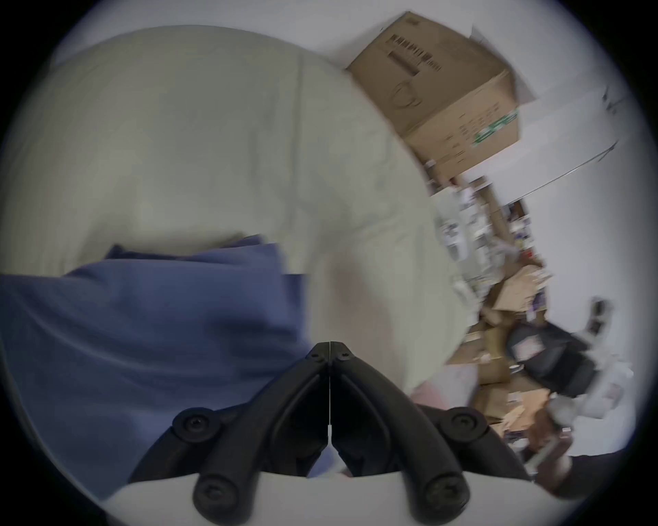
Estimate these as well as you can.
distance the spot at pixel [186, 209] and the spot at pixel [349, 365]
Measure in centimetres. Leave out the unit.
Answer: 15.1
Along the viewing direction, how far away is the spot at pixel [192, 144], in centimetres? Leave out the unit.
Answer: 12.8
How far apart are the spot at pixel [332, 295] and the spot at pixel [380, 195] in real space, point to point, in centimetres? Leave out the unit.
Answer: 20.5
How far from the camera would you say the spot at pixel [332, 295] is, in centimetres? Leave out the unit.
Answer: 18.5
